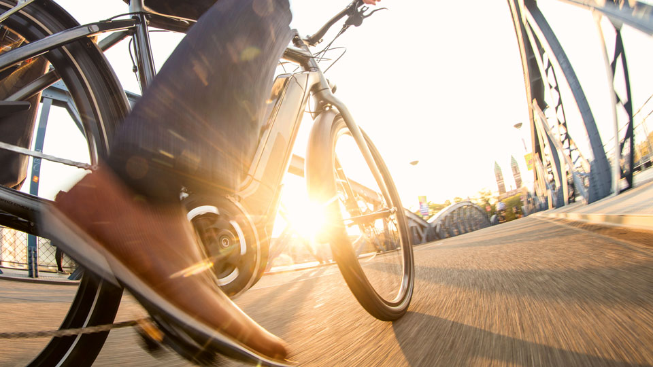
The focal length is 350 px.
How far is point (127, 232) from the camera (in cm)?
59.4
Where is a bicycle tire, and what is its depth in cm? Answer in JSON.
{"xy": [337, 226], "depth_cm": 105.6}
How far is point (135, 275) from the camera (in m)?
0.591
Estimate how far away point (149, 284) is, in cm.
59.6
